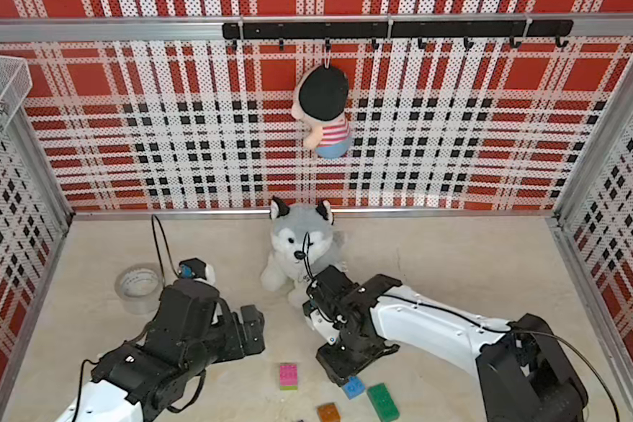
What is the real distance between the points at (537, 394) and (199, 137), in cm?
84.0
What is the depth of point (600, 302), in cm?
114.0
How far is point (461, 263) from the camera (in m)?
1.131
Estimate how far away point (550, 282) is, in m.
1.117
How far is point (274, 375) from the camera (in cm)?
96.1
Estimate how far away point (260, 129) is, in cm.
111.7
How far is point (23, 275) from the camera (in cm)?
111.7
